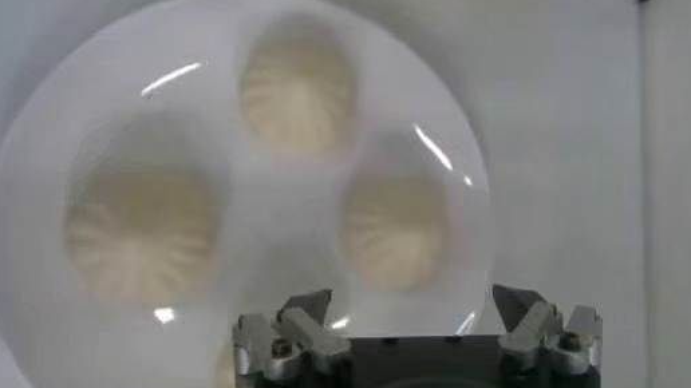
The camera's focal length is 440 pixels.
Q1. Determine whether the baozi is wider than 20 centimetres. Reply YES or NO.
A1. NO

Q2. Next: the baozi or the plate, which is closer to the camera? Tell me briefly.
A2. Going with the plate.

